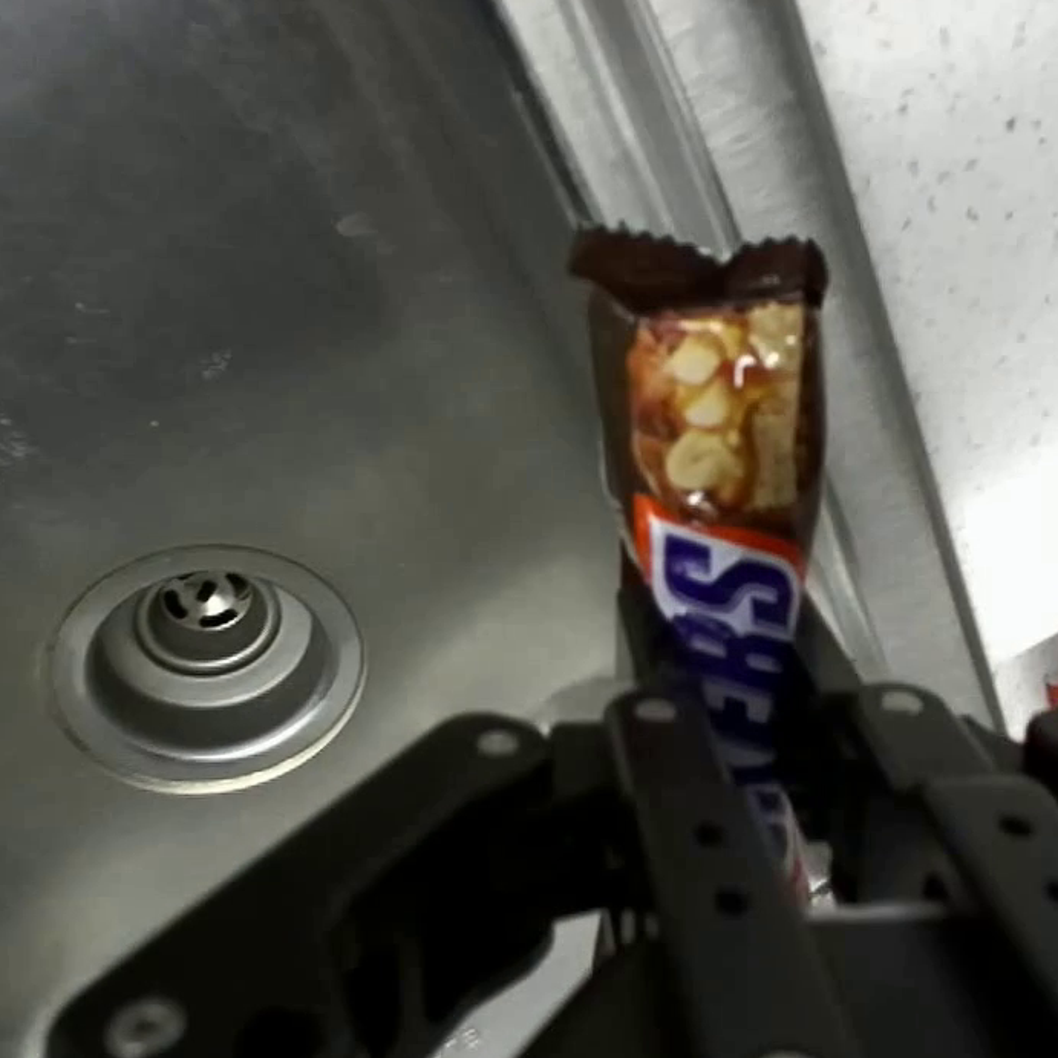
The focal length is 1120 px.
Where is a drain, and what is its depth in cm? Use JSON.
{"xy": [205, 663], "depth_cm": 44.7}
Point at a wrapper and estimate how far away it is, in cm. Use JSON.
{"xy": [703, 319], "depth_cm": 13.3}
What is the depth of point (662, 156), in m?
0.217
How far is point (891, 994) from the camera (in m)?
0.086
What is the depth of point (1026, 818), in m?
0.098
